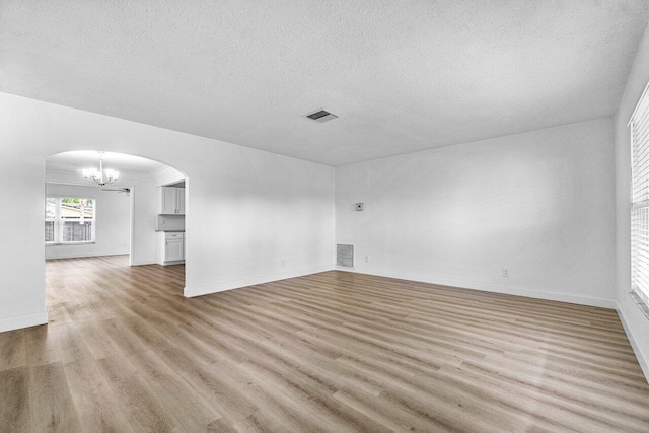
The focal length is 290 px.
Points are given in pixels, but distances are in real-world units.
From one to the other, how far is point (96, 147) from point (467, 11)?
14.6 ft

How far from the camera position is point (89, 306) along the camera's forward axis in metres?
4.13

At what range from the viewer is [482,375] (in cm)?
223

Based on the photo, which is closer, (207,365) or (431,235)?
(207,365)

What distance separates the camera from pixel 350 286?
541 cm

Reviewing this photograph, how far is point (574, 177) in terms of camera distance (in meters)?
4.23

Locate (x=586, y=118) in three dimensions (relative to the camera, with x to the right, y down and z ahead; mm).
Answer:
(3659, -1373, 4020)

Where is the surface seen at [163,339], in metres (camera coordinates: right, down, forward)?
(-1.67, 1.27, 2.98)

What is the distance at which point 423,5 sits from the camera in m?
1.88

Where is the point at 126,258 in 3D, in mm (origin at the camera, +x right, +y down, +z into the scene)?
(-6707, 1407, 9742)

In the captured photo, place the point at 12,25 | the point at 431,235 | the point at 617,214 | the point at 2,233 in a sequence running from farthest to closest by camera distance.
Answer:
the point at 431,235 > the point at 617,214 > the point at 2,233 > the point at 12,25

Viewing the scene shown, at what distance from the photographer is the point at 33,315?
3.38 m

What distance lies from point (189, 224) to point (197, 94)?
228 cm

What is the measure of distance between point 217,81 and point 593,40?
3.24 meters

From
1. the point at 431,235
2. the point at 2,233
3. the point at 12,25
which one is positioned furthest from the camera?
the point at 431,235

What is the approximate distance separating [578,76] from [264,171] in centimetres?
484

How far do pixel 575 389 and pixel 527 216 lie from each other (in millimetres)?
3189

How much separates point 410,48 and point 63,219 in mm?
11930

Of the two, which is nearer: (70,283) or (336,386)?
(336,386)

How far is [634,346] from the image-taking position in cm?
266

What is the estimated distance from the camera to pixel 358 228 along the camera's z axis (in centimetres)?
695

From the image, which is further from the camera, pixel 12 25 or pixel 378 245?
pixel 378 245

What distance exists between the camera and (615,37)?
7.17ft
